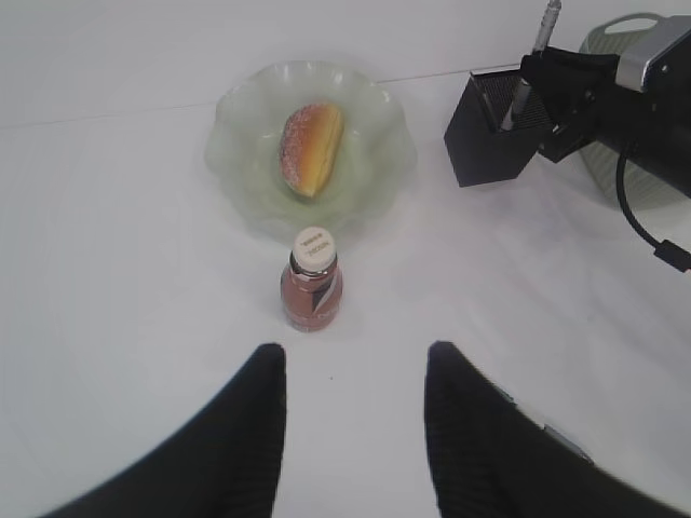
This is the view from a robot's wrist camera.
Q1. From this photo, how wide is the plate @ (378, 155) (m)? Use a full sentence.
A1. Side to side, the width of the plate @ (378, 155) is about 0.215m.

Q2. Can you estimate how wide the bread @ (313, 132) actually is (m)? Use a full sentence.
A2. The estimated width of the bread @ (313, 132) is 0.058m.

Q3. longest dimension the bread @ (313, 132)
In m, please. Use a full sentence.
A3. The object referred to as the bread @ (313, 132) is roughly 0.102m long.

